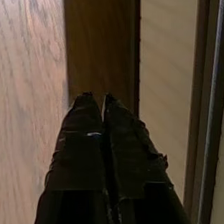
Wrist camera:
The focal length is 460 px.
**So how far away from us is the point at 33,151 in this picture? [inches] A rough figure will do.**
I'd estimate 24 in.

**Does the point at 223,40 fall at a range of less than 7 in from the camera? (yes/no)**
no

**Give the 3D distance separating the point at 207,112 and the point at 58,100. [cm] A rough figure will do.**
Estimated: 30 cm.

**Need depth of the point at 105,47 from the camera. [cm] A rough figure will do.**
58 cm from the camera.

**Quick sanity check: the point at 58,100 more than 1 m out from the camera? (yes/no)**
no

